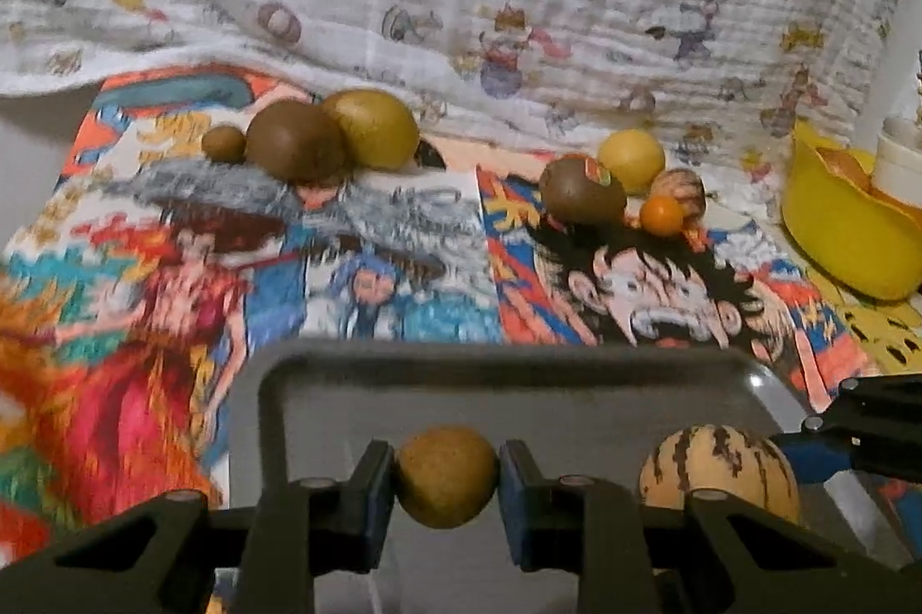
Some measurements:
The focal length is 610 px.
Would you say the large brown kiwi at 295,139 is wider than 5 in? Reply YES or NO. NO
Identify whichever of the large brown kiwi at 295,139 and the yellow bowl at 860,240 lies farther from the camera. The yellow bowl is farther.
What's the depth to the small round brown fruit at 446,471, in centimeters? It's 13.2 cm away.
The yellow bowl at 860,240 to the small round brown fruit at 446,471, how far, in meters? Straight line: 0.494 m.
